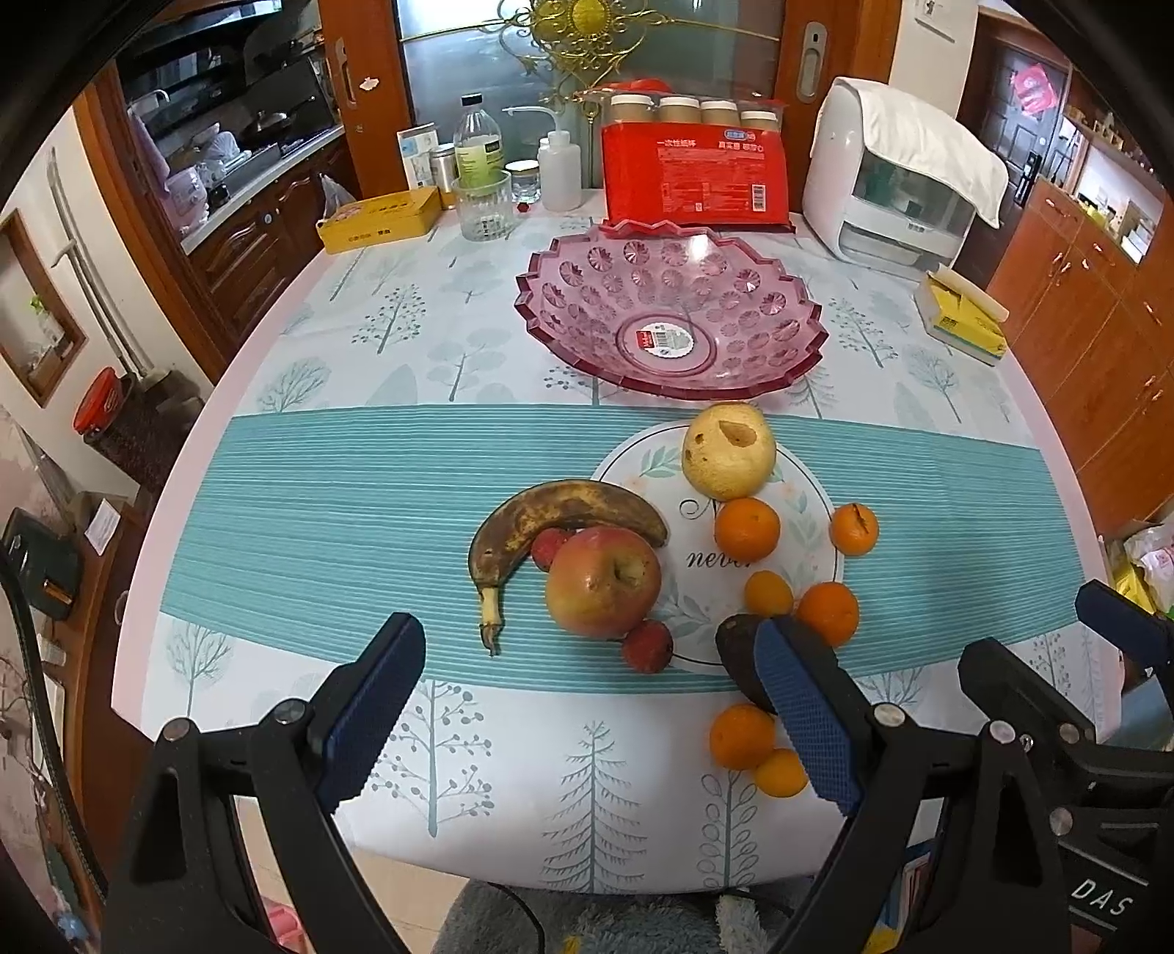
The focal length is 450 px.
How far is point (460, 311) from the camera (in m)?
0.45
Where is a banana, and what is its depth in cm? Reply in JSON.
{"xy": [572, 505], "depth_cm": 29.7}
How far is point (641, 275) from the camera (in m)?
0.44
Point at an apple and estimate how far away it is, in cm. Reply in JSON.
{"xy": [605, 574], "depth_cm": 23.7}
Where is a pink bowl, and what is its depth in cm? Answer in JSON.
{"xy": [666, 310], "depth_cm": 44.1}
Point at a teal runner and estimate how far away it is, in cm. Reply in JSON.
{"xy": [328, 521], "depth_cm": 32.4}
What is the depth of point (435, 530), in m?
0.32
